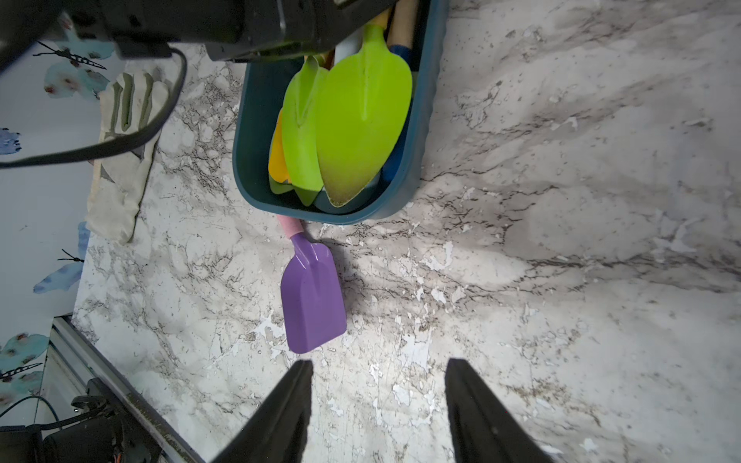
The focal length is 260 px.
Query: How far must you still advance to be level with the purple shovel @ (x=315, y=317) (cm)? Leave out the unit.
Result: 11.8
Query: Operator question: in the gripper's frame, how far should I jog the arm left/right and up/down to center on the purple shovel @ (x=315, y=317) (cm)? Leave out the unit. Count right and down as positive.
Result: -5.4, 8.7
